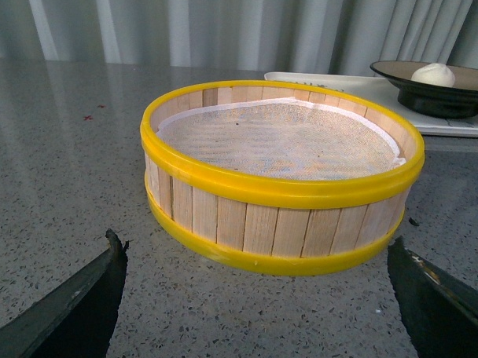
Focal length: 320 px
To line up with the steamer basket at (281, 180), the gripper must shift right.
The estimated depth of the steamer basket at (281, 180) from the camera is seventeen centimetres.
